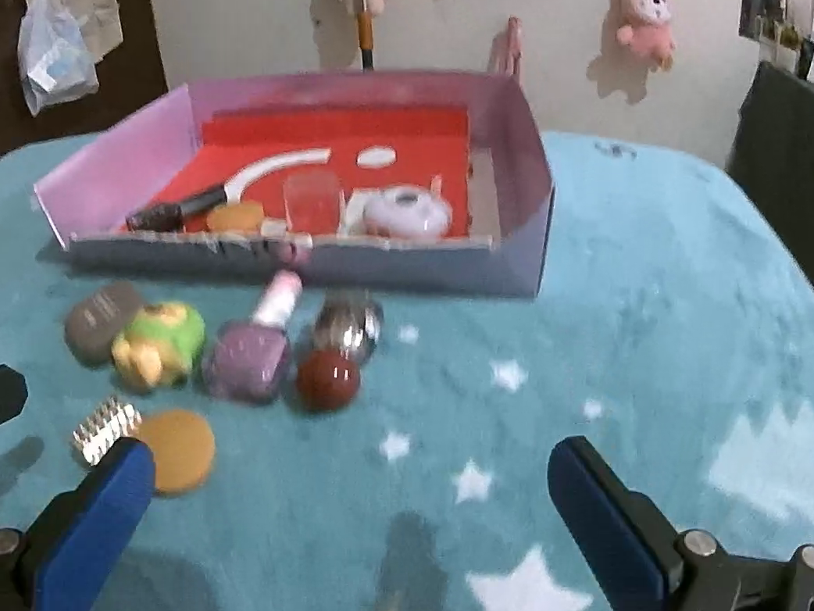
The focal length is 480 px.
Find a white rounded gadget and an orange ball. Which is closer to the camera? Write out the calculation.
White rounded gadget: at (402, 211), depth ≈ 27.0 cm
Orange ball: at (329, 380), depth ≈ 19.0 cm
Depths: 19.0 < 27.0
Closer to the camera: orange ball
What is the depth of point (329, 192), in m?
0.283
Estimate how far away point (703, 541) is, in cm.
6.0
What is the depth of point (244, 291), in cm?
26.7
